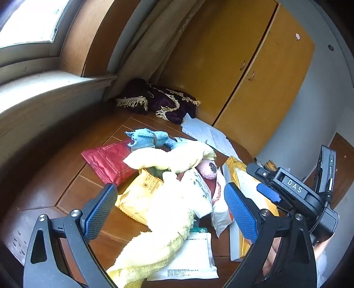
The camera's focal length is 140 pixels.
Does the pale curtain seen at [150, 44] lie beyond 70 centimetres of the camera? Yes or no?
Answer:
no
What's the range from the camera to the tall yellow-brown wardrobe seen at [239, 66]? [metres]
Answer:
0.587 metres
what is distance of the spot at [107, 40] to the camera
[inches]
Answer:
8.5 inches
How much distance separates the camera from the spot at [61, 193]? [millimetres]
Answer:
141 millimetres
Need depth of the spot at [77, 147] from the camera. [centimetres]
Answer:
21.6 centimetres
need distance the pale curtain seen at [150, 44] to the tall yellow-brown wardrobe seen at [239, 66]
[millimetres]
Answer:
518 millimetres
